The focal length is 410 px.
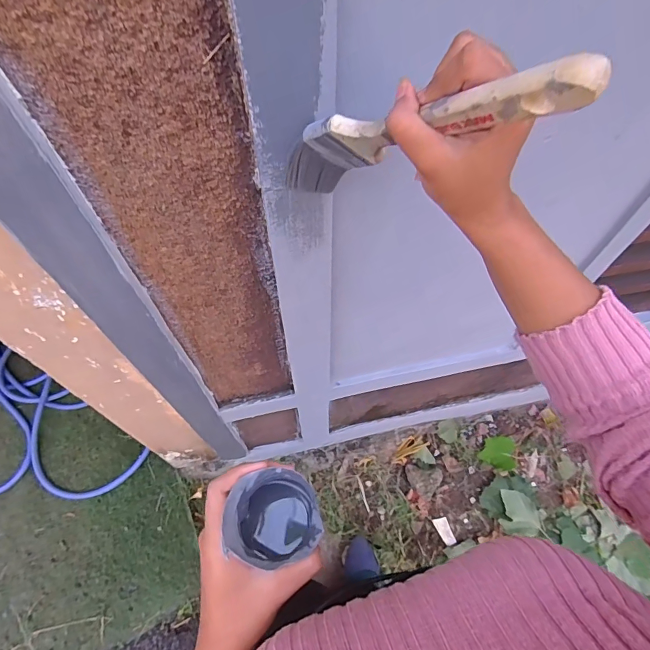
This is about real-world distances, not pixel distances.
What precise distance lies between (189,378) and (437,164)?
564 mm

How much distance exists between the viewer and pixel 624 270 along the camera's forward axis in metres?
0.769

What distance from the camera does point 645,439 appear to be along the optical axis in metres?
0.257

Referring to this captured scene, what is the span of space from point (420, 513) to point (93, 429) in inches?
39.51

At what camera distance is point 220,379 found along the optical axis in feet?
2.409

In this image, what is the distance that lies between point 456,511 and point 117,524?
3.177ft

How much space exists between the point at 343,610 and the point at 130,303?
1.302 ft

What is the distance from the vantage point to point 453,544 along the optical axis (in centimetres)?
117.3

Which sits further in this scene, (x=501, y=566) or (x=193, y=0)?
(x=193, y=0)

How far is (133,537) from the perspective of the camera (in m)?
1.100

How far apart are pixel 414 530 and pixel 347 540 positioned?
198mm

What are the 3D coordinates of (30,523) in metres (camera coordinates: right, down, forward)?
(-0.806, 0.543, 1.118)

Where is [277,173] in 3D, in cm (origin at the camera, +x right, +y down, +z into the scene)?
(-4.4, -14.0, 37.9)

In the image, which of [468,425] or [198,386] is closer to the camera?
[198,386]

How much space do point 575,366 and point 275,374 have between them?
0.566m

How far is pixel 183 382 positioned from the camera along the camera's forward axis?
68.8 centimetres

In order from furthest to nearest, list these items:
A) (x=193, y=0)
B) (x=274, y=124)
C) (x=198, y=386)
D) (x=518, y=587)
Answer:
1. (x=198, y=386)
2. (x=274, y=124)
3. (x=193, y=0)
4. (x=518, y=587)

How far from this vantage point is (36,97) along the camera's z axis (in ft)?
0.976

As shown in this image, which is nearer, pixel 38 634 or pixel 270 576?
pixel 270 576

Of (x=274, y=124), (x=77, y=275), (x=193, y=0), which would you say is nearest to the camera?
(x=193, y=0)

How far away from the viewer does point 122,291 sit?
0.468 m

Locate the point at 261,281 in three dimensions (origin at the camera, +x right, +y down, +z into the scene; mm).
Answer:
(-83, -56, 532)

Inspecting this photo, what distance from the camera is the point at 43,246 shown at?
38.9cm
